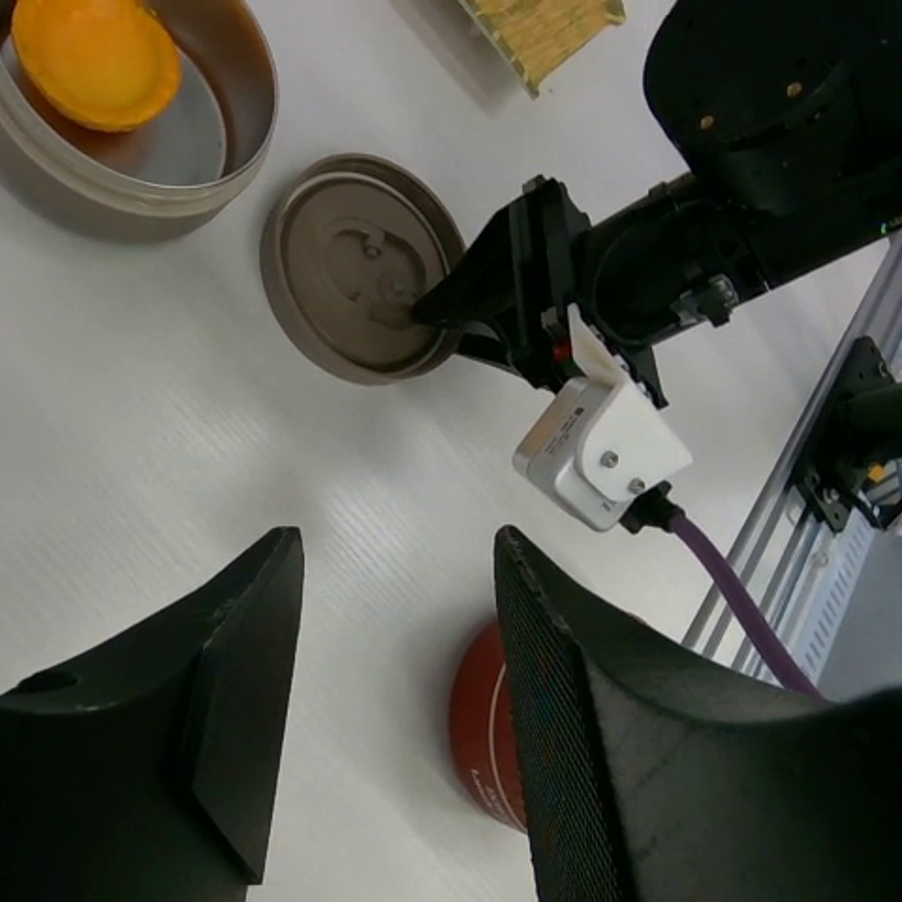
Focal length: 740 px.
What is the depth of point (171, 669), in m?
0.078
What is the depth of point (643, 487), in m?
0.253
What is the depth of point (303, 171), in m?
0.354
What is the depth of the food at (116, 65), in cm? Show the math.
Actual size ≈ 6.1 cm
Edges: (23, 65), (179, 65)
Size in the image = 179 - 23 = 156 px
Distance from the camera = focal length × actual size / size in the image = 740 × 6.1 / 156 = 28.9 cm
